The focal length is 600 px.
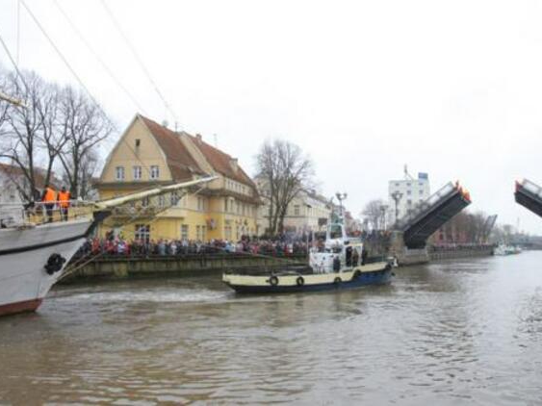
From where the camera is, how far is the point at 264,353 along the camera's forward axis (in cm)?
1313

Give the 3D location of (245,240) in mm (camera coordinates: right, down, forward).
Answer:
(-1905, 2820, 45723)

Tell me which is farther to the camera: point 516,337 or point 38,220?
point 38,220

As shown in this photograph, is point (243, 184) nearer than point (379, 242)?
No

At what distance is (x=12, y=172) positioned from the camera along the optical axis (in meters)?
52.5

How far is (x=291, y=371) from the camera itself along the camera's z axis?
11.4 metres

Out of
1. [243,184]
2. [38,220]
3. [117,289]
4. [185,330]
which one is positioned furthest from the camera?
[243,184]

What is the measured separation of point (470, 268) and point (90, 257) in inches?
1307

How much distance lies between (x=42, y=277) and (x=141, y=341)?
6.53 meters

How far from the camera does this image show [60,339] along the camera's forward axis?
1515cm

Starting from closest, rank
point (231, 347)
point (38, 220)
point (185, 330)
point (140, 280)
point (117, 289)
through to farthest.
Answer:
point (231, 347)
point (185, 330)
point (38, 220)
point (117, 289)
point (140, 280)

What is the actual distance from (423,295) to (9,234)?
17.1m

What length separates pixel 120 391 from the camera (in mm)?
10037

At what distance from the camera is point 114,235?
44.4 m

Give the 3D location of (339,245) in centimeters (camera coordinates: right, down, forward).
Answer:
(340, 213, 2990)

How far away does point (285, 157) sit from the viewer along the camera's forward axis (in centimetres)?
6222

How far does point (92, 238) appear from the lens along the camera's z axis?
3718 centimetres

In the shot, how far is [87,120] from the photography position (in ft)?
133

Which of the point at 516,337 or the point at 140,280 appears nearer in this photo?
the point at 516,337

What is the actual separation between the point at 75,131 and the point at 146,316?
81.0 ft

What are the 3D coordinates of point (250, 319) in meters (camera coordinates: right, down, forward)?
(-0.62, 3.59, 18.47)

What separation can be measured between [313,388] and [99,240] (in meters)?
27.7

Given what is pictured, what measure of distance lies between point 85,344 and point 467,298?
54.3 ft
